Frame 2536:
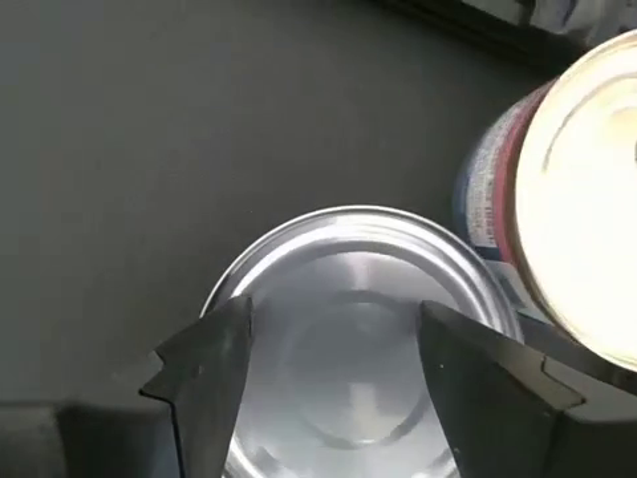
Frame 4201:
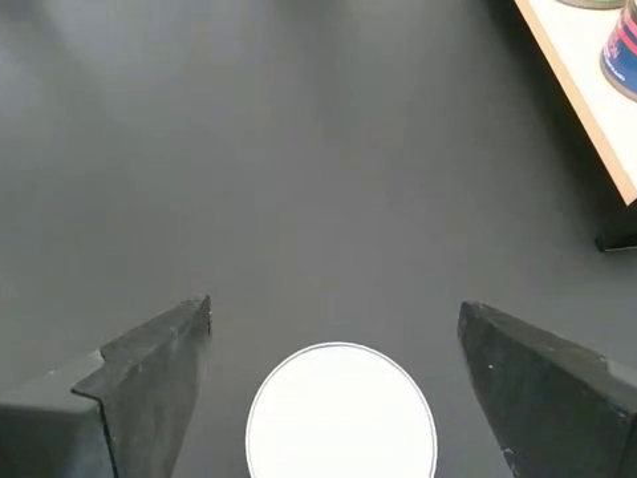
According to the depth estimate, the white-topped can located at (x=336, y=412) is twenty centimetres from the camera.
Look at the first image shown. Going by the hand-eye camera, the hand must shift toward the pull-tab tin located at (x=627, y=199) up.
